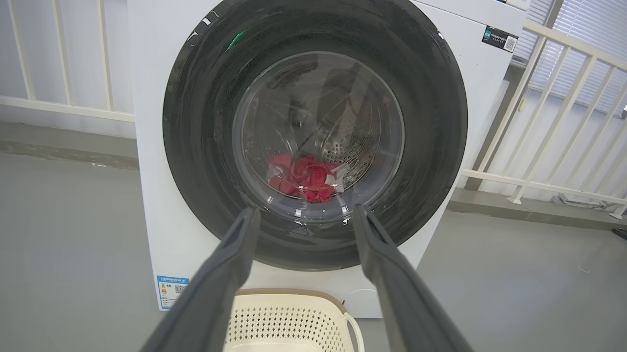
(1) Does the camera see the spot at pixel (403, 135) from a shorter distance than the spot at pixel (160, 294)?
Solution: yes
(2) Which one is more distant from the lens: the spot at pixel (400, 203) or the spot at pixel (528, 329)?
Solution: the spot at pixel (528, 329)
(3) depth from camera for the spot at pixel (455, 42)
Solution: approximately 353 millimetres
